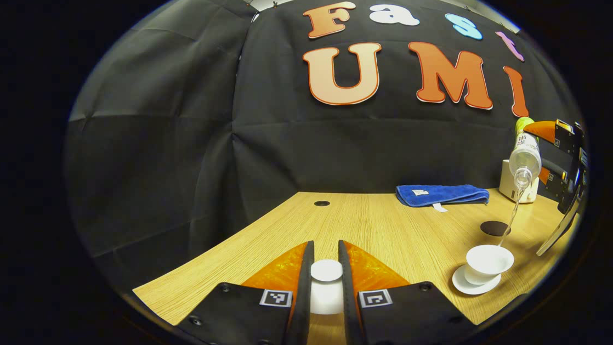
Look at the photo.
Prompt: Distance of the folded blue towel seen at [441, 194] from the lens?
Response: That's 476 millimetres.

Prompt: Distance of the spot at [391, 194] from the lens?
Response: That's 655 millimetres.

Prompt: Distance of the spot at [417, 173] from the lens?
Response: That's 574 millimetres.

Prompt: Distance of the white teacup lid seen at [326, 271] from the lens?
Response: That's 98 millimetres.

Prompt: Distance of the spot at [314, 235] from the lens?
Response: That's 381 millimetres.

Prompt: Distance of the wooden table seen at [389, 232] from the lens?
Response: That's 362 millimetres.

